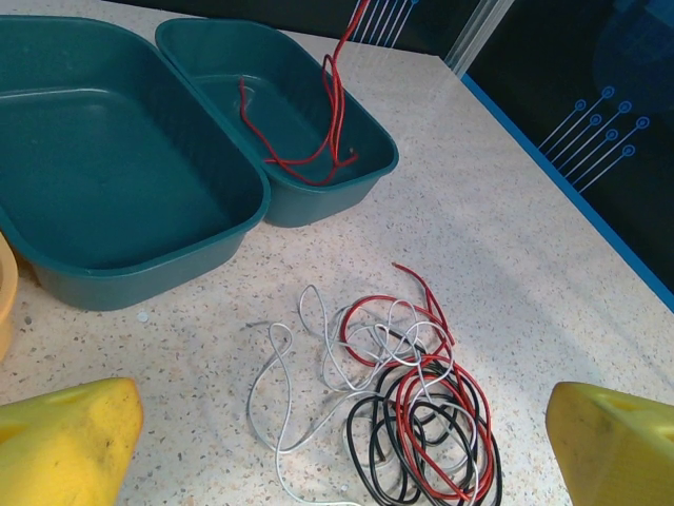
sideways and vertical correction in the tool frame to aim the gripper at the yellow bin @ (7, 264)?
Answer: left by 6.5in, then down by 0.9in
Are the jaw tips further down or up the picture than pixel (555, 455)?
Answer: up
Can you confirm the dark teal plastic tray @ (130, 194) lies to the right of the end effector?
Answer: no
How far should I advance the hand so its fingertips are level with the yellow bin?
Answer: 4.1in
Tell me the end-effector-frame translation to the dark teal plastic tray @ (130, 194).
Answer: left by 6.7in, then down by 1.3in, then forward by 9.5in
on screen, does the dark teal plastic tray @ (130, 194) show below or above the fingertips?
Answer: above
